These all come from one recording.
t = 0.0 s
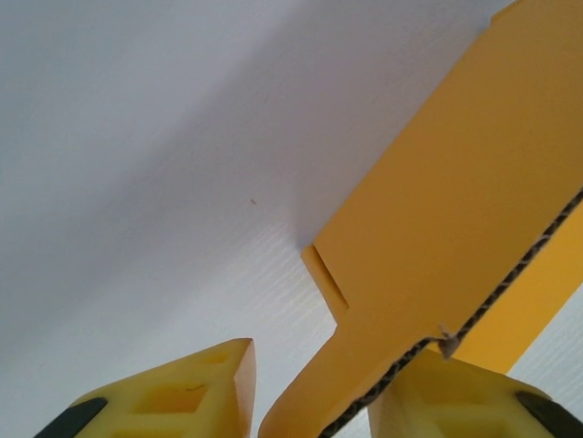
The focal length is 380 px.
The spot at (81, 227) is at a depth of one hundred ninety-eight millimetres.
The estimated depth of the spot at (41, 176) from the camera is one hundred ninety-seven millimetres.
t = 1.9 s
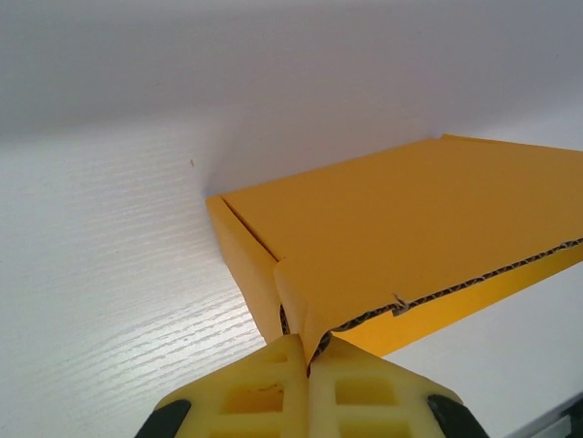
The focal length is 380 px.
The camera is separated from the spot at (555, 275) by three hundred twelve millimetres.
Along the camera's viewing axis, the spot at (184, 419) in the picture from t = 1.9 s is sixty millimetres out.
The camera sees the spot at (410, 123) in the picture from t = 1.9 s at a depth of two hundred thirty-five millimetres.
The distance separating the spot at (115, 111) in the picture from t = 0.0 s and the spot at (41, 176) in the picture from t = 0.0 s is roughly fifty-one millimetres.
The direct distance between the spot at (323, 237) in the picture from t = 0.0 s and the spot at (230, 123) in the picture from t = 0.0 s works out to seventy-five millimetres.
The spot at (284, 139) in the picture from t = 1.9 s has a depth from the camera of two hundred eight millimetres.
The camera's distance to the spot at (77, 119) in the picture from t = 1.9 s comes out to one hundred seventy-one millimetres.
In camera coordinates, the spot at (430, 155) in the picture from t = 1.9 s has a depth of one hundred ninety-nine millimetres.
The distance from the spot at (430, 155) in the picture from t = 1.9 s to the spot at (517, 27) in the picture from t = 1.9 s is one hundred thirty-six millimetres.
